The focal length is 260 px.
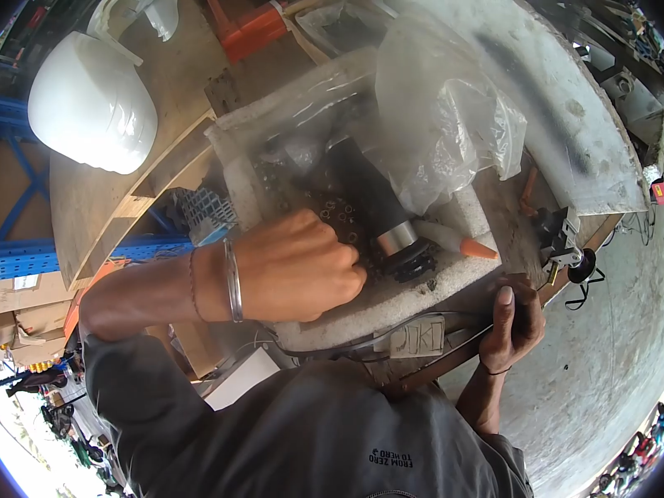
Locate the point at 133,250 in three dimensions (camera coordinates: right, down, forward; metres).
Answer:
(-0.986, 0.011, 0.992)

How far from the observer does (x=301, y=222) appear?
18.1cm

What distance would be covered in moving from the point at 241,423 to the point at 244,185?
24.1cm

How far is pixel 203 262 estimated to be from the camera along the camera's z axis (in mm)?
153

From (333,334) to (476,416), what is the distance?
326mm

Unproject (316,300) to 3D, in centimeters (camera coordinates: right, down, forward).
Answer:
(-1.1, 3.5, 17.1)

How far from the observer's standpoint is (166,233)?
1.39 metres

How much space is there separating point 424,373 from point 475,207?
0.23 m

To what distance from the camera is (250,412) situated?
0.24 meters

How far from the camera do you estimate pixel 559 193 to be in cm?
22.4

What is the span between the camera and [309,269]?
16.5 centimetres

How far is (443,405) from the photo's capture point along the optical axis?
29.1 cm

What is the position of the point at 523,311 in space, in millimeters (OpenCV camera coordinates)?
(190, 62, 195)

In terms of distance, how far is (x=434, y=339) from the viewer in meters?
0.25

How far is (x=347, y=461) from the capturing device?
175 millimetres
